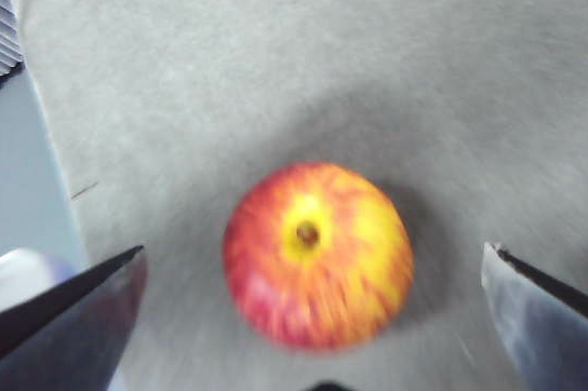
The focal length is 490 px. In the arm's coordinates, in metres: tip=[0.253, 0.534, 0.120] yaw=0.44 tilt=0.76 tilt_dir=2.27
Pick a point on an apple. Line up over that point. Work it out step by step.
Apple: pixel (318, 255)
Where the gripper would land: (347, 278)
Offset right in the image ≈ -0.011 m
Offset up in the image ≈ 0.007 m
Image right, in the arm's axes = (cos(yaw), sin(yaw)) = (cos(0.44), sin(0.44)) = (0.905, 0.426)
Image up, in the arm's axes = (-sin(yaw), cos(yaw)) = (-0.426, 0.905)
Move = offset right × image right + offset up × image up = -0.011 × (0.905, 0.426) + 0.007 × (-0.426, 0.905) = (-0.013, 0.002) m
Goal = tip + move = (0.253, 0.534) + (-0.013, 0.002) = (0.240, 0.536) m
Distance to move = √((-0.013)² + 0.002²) = 0.013 m
Already lined up (within 0.02 m)? 0.013 < 0.02, so yes
